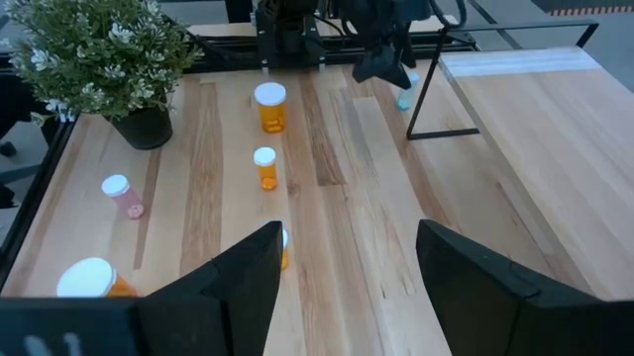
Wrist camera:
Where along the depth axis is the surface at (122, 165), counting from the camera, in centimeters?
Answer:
about 45.8 cm
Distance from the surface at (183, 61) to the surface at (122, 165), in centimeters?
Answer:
about 17.9 cm
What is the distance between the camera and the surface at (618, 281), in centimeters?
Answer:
about 22.6 cm
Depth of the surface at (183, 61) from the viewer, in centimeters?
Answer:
about 40.6 cm
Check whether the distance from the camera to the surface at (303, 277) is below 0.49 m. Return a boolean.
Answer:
true
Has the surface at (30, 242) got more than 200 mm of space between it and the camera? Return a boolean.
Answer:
true
